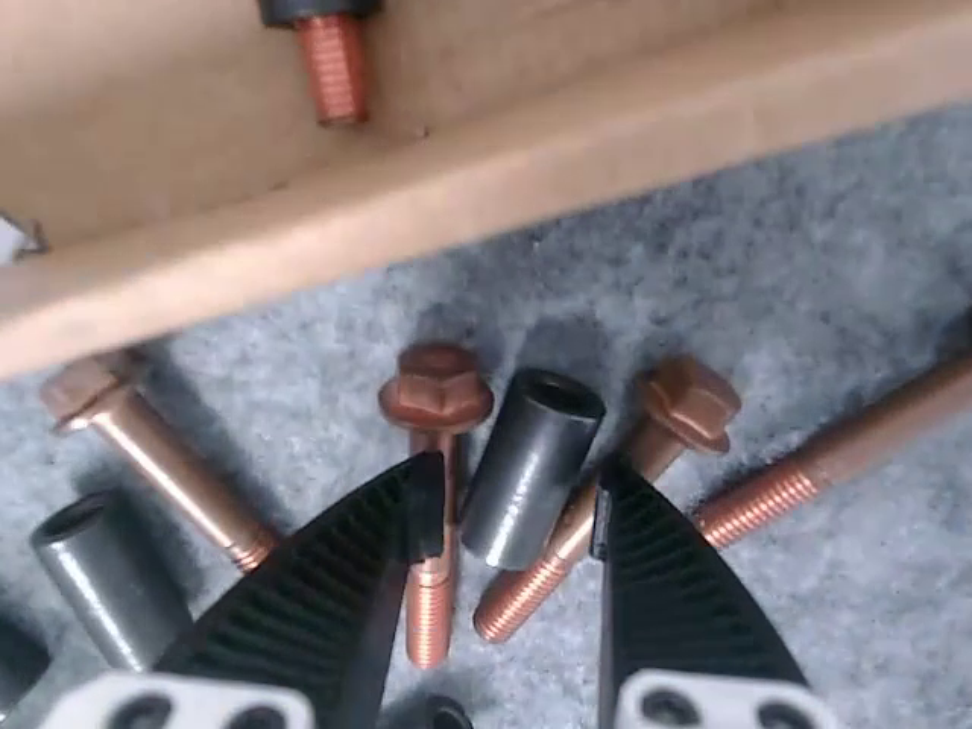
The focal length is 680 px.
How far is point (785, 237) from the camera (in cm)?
12.0
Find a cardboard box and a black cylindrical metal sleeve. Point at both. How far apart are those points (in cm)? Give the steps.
Cardboard box: at (190, 193), depth ≈ 11.9 cm
Black cylindrical metal sleeve: at (549, 421), depth ≈ 11.7 cm
Gap across the image ≈ 7.3 cm
Depth gap = 11.9 − 11.7 = 0.2 cm
Distance = √(gap across the image² + depth gap²) = √(7.3² + 0.2²) = 7.3 cm
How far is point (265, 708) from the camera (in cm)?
7.2
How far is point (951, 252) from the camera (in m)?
0.120
